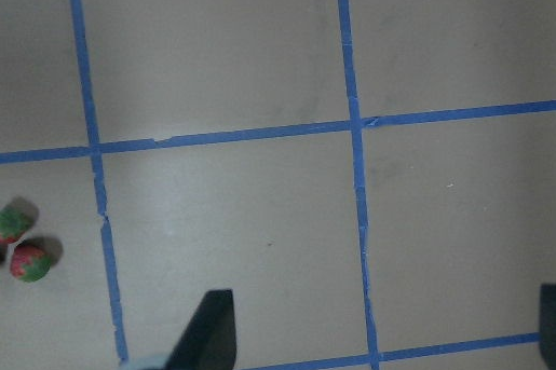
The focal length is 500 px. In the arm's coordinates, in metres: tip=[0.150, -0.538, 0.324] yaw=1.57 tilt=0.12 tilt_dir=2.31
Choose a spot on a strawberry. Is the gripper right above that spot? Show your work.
Strawberry: at (31, 262)
Where the gripper would land: (333, 169)
Offset right in the image ≈ -0.272 m
Offset up in the image ≈ -0.072 m
Image right, in the arm's axes = (cos(yaw), sin(yaw)) = (cos(1.57), sin(1.57)) = (0.001, 1.000)
Image up, in the arm's axes = (-sin(yaw), cos(yaw)) = (-1.000, 0.001)
Move = offset right × image right + offset up × image up = -0.272 × (0.001, 1.000) + (-0.072) × (-1.000, 0.001) = (0.072, -0.272) m
Target = tip + move = (0.150, -0.538) + (0.072, -0.272) = (0.222, -0.810) m
Length of the move = √(0.072² + (-0.272)²) = 0.281 m
Lined up (within 0.02 m)? 0.281 ≥ 0.02, so no
